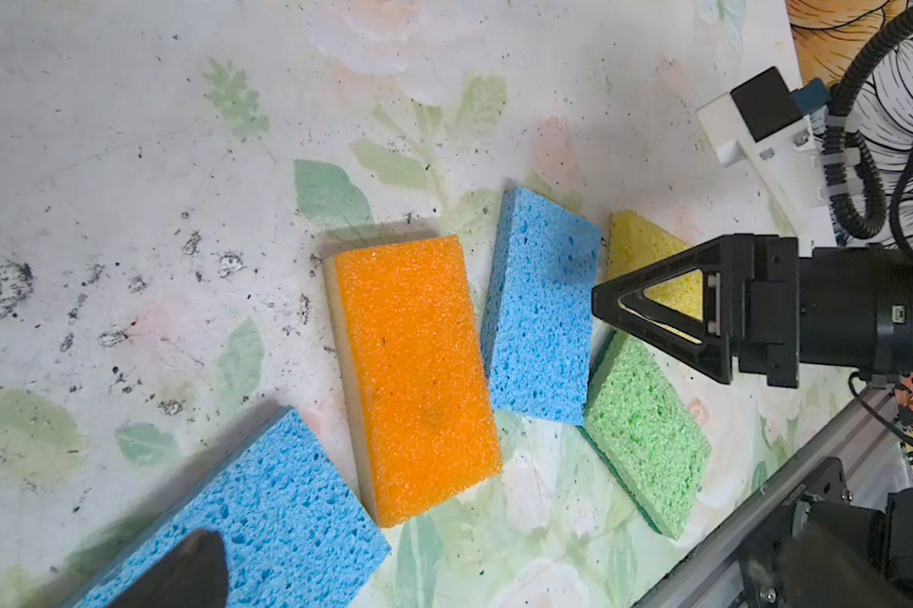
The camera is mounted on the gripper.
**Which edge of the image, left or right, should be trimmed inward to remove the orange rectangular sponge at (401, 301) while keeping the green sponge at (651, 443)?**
left

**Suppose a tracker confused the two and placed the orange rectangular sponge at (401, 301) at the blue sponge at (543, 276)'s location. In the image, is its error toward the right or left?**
right

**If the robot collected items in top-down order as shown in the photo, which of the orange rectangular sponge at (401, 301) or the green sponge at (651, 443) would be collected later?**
the green sponge

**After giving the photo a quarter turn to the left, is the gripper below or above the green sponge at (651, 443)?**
below

